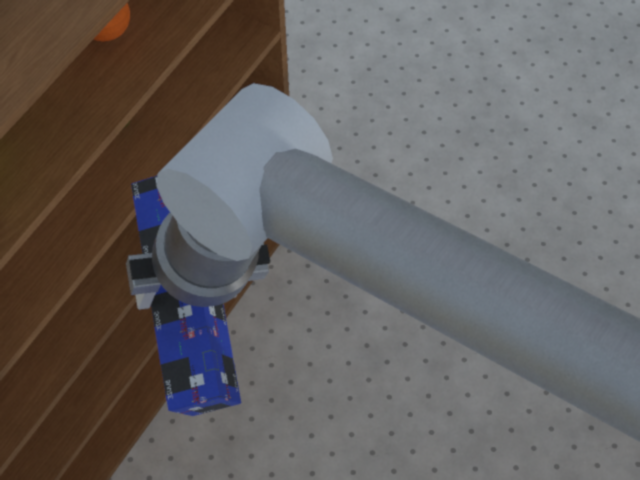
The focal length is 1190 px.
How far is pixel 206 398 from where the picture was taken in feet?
2.855

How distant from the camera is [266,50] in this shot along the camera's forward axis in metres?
1.549

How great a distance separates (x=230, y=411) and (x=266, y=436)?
0.068 meters

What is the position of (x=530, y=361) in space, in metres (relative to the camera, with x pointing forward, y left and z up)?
(0.599, -0.106, -0.061)

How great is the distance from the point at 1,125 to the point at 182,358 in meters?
0.343

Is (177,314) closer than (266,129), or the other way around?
(266,129)

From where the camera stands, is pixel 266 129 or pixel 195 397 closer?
pixel 266 129

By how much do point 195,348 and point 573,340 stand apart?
0.368 meters

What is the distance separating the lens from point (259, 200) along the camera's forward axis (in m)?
0.666

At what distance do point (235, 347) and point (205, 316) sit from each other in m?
0.955

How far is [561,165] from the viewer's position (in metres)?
2.015

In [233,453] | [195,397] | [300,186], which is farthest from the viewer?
[233,453]

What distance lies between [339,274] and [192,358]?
25.4 centimetres

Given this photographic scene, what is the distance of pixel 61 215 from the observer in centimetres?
140.5

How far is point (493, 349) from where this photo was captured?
612mm

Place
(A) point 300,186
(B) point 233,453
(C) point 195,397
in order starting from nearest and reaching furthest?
1. (A) point 300,186
2. (C) point 195,397
3. (B) point 233,453

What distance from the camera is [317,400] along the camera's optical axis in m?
1.782

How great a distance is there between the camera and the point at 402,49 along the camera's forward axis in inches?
85.16

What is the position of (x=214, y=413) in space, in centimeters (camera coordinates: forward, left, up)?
(177.3, 15.8, -25.9)

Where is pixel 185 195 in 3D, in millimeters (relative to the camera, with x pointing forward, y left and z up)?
(680, 77, 26)

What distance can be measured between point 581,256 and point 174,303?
115.0 cm

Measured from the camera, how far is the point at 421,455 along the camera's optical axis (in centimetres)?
173.2
